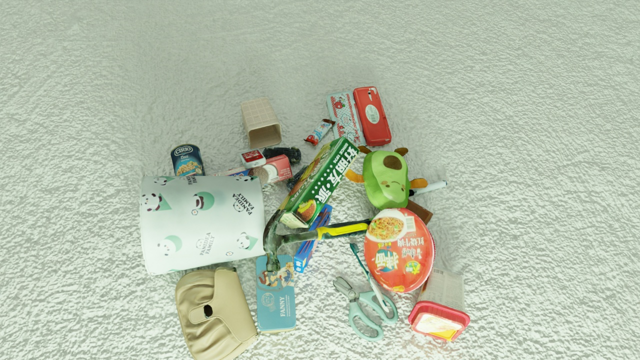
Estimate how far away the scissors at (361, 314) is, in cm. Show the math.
Edges: (334, 286), (398, 313)
Physical size parallel to the image plane ~ 16.0 cm
Size in pixels = sqrt((398 - 334)**2 + (313 - 286)**2) = 69 px
Focal length ~ 460 px
Depth = focal length * physical size / size in pixels = 460 * 16.0 / 69 = 106.7 cm
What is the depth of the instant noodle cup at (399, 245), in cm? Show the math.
Edges: (400, 207), (400, 293)
Physical size parallel to the image plane ~ 19.7 cm
Size in pixels = 293 - 207 = 86 px
Depth = focal length * physical size / size in pixels = 460 * 19.7 / 86 = 105.4 cm
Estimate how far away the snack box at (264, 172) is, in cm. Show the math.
Edges: (214, 175), (284, 155)
Physical size parallel to the image plane ~ 18.5 cm
Size in pixels = sqrt((284 - 214)**2 + (175 - 155)**2) = 73 px
Depth = focal length * physical size / size in pixels = 460 * 18.5 / 73 = 116.6 cm
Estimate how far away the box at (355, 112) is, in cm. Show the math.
Edges: (357, 87), (370, 146)
Physical size parallel to the image plane ~ 17.1 cm
Size in pixels = sqrt((370 - 357)**2 + (146 - 87)**2) = 60 px
Depth = focal length * physical size / size in pixels = 460 * 17.1 / 60 = 131.1 cm
